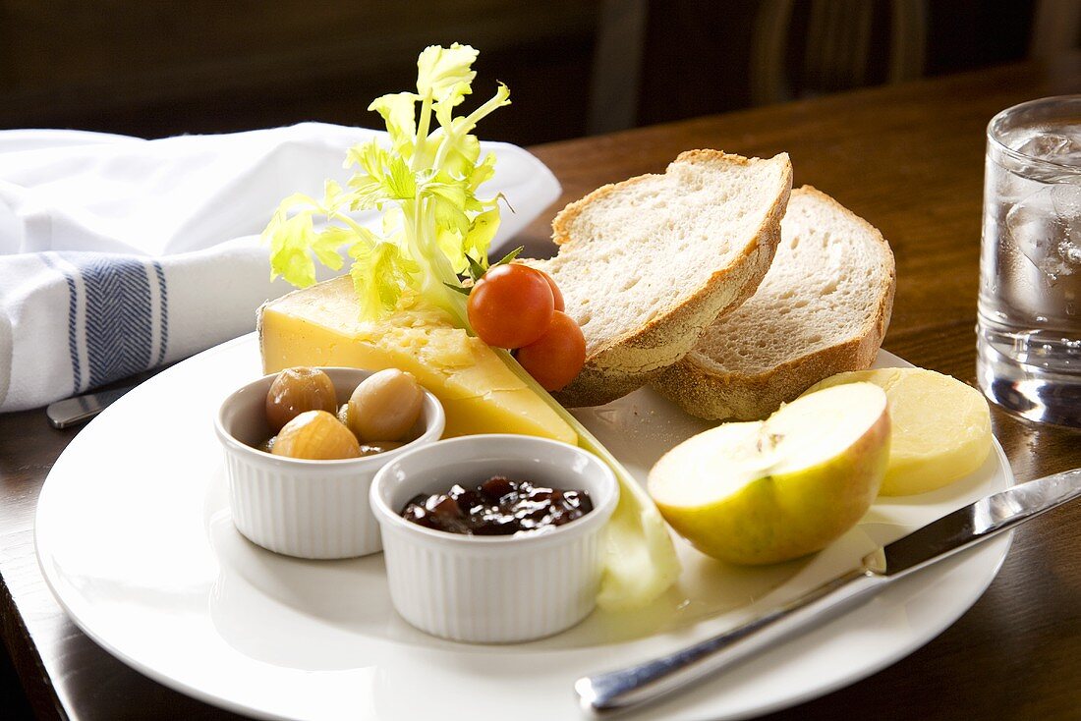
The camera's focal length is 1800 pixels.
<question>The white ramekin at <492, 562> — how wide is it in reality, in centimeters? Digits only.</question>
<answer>5.9</answer>
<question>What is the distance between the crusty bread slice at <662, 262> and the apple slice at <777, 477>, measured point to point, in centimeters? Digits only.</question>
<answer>16.8</answer>
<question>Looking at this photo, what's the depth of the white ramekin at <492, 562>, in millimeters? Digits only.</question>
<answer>476</answer>
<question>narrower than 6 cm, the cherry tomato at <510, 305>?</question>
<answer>Yes</answer>
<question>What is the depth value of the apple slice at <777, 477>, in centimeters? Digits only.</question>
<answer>49.2</answer>
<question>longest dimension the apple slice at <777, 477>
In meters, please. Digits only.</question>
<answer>0.066</answer>
